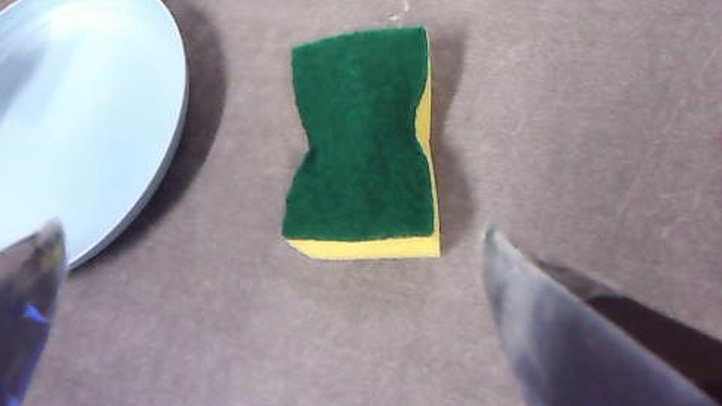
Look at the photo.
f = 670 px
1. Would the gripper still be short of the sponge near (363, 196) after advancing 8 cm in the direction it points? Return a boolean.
true
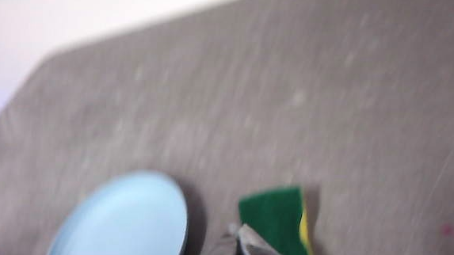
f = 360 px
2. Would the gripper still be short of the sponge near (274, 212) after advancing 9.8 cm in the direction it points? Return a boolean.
true
